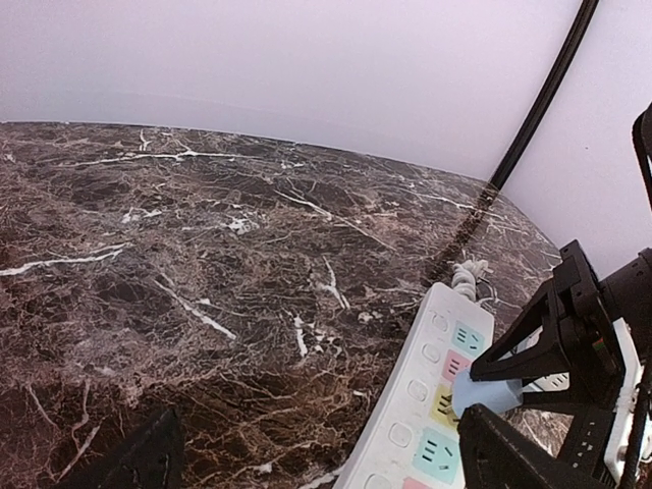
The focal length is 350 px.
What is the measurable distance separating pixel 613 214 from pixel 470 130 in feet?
1.318

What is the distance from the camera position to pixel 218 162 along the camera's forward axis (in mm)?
450

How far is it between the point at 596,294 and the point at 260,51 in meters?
0.535

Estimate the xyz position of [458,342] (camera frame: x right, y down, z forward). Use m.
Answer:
(0.125, 0.086, 0.284)

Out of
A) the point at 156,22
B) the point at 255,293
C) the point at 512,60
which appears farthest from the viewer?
the point at 512,60

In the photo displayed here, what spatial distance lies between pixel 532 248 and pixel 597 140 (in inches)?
13.95

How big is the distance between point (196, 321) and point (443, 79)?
65.0cm

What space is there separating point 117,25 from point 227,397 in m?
0.505

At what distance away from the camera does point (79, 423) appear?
16.1cm

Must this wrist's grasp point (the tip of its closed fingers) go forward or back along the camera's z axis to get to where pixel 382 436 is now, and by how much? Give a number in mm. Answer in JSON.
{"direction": "forward", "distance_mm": 103}

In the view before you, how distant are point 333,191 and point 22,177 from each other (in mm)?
410

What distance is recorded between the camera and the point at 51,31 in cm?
33.7

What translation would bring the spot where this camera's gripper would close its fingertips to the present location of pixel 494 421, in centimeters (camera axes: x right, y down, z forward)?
(4.5, -0.7, -1.5)

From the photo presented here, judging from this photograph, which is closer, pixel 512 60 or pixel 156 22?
pixel 156 22

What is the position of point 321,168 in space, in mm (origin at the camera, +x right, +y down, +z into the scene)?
(6, -120, 534)

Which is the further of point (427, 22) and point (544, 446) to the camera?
point (427, 22)

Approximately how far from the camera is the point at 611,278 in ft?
0.482

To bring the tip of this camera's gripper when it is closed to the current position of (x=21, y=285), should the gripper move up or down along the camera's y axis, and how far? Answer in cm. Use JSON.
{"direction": "up", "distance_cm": 2.2}

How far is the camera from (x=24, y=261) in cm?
22.7

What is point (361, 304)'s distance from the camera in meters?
0.330

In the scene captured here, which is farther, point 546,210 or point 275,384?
point 546,210

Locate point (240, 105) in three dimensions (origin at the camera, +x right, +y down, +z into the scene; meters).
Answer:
(-0.126, -0.232, 0.538)

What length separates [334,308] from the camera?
314 mm

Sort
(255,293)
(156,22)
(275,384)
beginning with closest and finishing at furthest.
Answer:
(275,384) → (255,293) → (156,22)

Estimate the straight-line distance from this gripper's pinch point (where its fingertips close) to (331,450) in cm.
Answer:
14.2

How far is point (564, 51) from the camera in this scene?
0.645m

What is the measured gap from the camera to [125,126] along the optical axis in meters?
0.452
